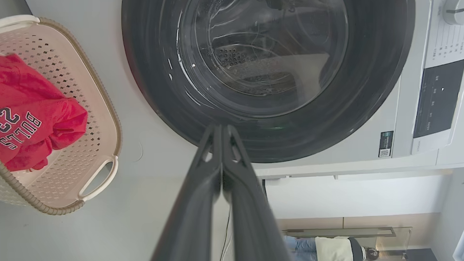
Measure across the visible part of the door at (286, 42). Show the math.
Real span ~ 47.0 cm
Endpoints: (123, 42), (410, 42)
Span in the image = 410 - 123 = 287 px
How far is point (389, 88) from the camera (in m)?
0.392
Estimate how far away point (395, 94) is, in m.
0.434
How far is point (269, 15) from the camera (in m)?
0.437
